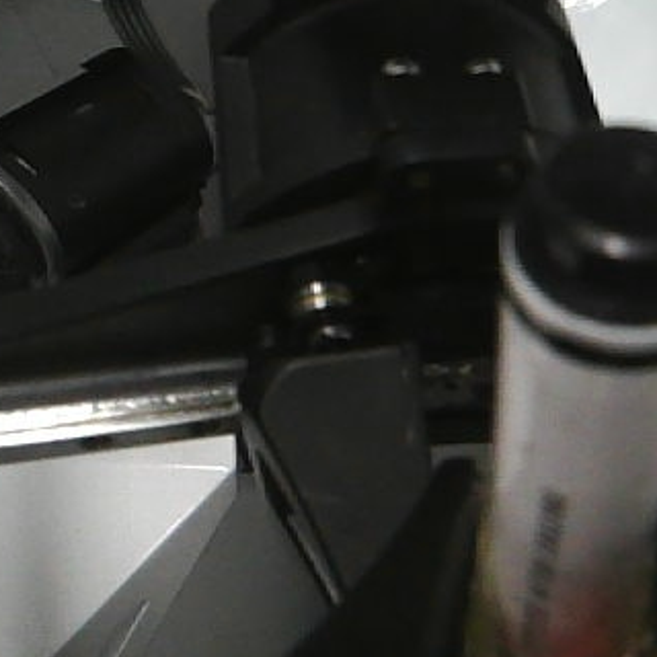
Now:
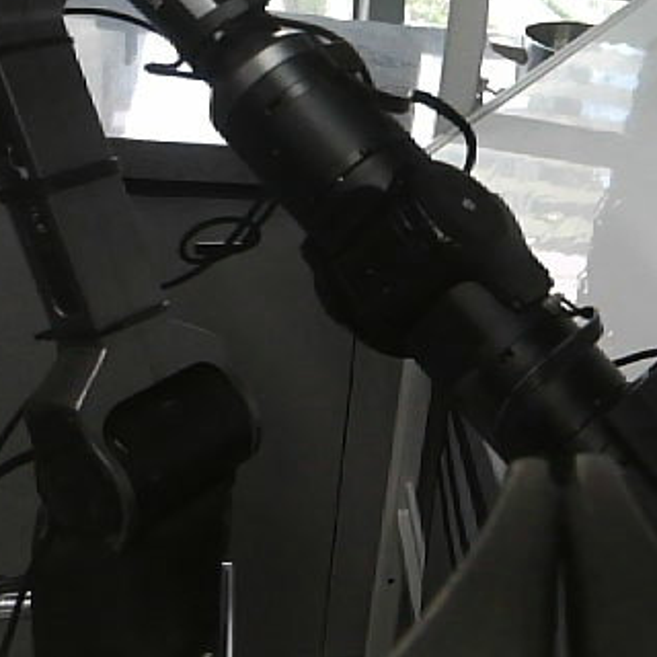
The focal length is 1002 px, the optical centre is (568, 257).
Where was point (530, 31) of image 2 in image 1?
out of view
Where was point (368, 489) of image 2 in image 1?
hidden
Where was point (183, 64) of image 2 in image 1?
moved
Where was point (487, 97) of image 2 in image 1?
out of view
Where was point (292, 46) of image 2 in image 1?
moved
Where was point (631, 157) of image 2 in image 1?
out of view
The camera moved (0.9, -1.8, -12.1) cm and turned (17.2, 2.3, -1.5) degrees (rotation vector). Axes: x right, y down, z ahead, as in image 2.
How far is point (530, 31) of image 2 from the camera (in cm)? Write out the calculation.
Match in image 1: out of view, so can't triangulate
Estimated depth ≈ 121.3 cm
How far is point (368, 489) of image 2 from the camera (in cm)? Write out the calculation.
Match in image 1: hidden, so can't triangulate
Estimated depth ≈ 121.4 cm
